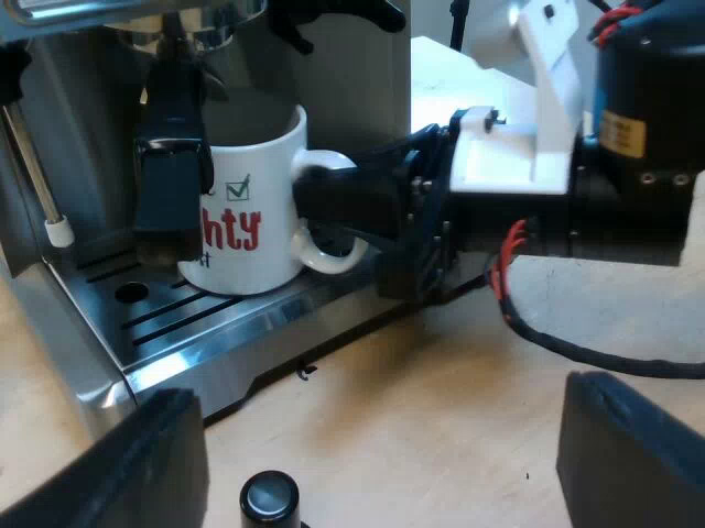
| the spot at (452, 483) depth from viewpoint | 366 mm |
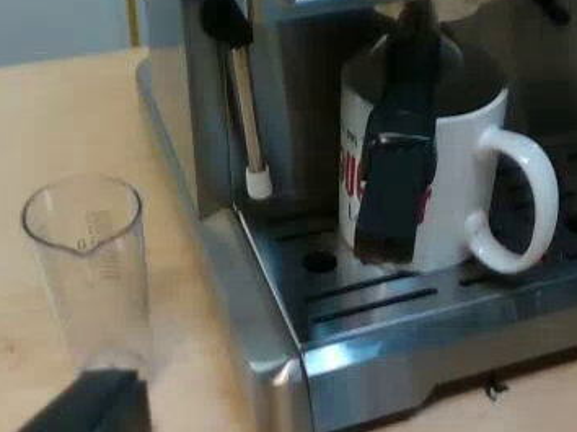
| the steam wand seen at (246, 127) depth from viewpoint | 490 mm |
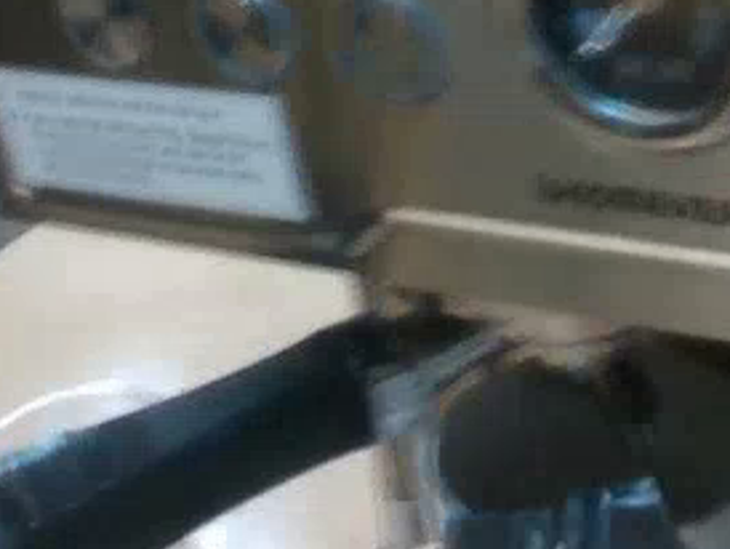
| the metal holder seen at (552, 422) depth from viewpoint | 362 mm |
